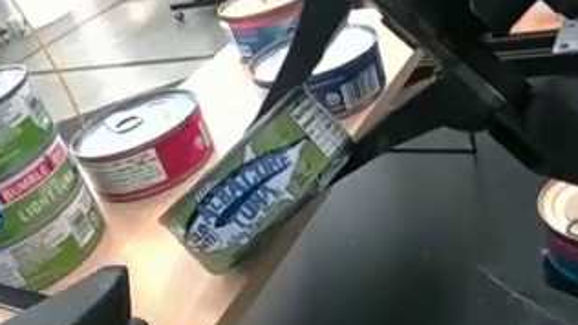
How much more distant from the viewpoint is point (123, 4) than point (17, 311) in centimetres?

461.0cm

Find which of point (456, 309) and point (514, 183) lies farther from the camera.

Point (514, 183)

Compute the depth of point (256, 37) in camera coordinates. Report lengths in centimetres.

46.9cm

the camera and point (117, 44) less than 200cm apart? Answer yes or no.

No

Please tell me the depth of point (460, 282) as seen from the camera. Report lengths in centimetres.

43.1cm

